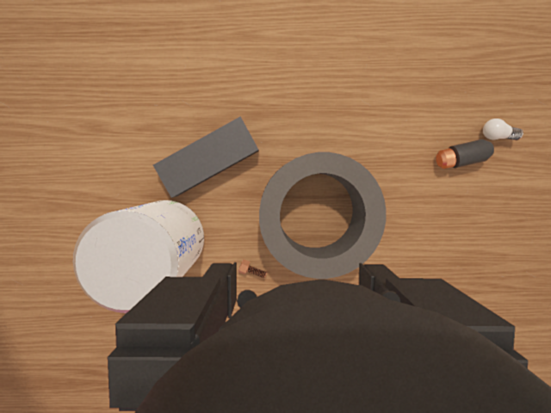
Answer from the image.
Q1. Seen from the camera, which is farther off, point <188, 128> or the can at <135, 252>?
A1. point <188, 128>

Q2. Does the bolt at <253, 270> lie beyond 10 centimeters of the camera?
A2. yes

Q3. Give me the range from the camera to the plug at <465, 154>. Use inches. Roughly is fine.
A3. approx. 13 inches

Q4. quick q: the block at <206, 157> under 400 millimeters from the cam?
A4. yes

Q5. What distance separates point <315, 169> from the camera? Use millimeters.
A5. approx. 302 millimeters

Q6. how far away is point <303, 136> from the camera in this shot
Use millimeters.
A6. approx. 346 millimeters

